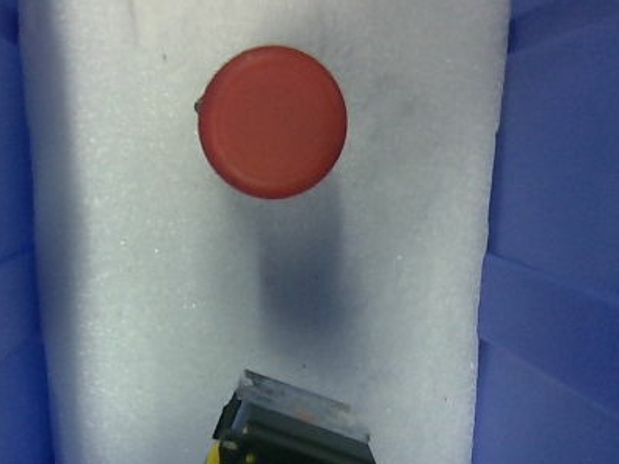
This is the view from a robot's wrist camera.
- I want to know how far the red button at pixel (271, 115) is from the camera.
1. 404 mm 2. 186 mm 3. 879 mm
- 2.
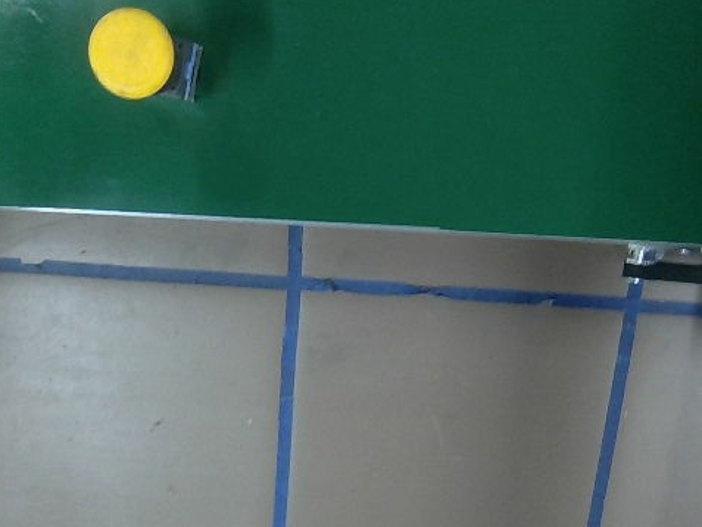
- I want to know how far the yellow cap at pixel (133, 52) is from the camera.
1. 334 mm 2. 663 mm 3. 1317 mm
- 1.
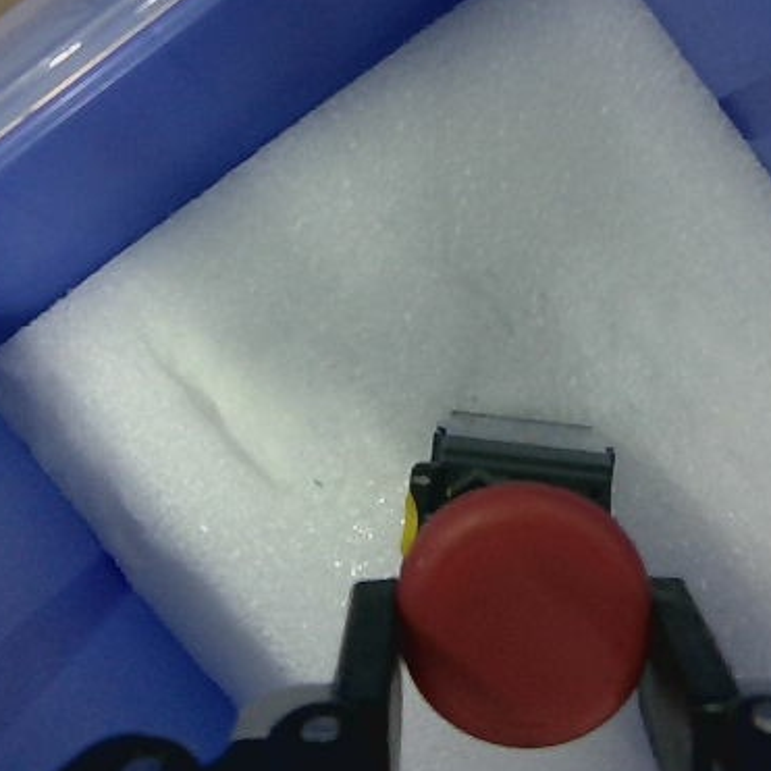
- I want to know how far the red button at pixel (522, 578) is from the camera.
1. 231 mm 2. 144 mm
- 2.
